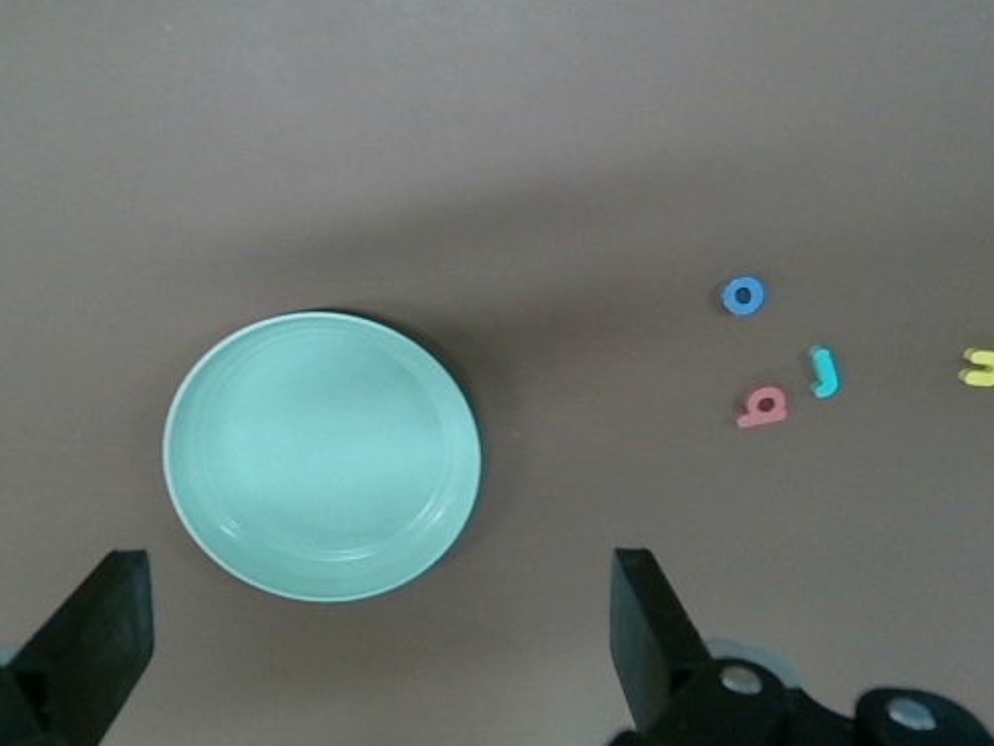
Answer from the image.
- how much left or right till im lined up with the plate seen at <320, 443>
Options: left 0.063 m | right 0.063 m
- left 0.063 m
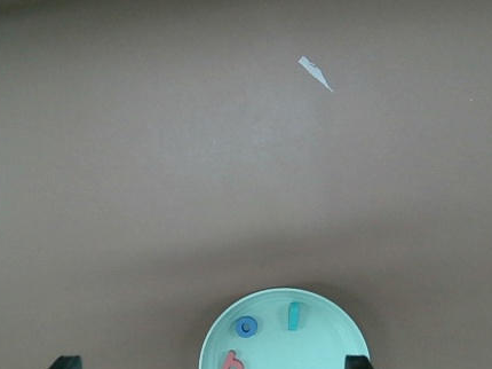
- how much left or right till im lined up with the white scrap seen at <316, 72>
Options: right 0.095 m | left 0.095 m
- right 0.095 m
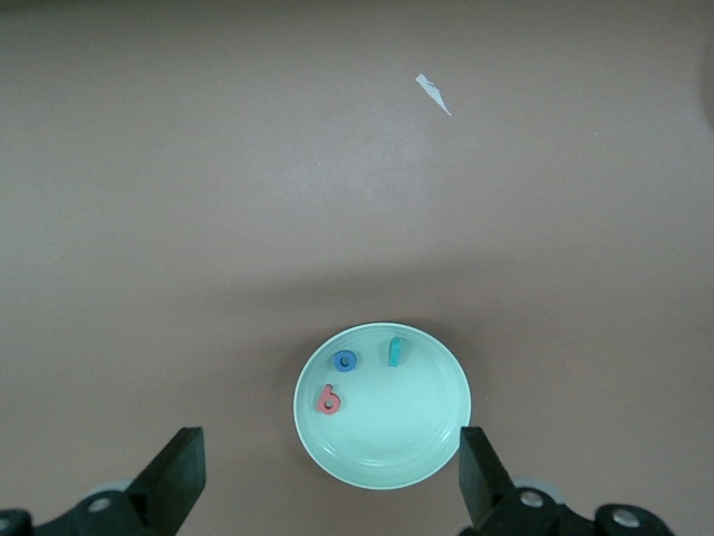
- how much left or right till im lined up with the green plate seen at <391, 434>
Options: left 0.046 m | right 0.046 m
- right 0.046 m
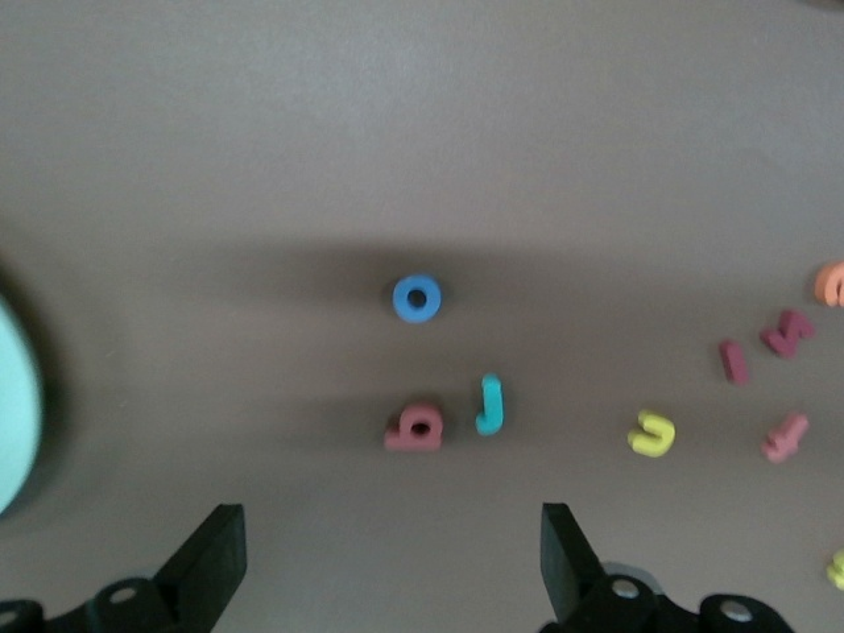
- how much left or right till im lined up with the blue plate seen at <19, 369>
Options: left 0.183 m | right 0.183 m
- left 0.183 m
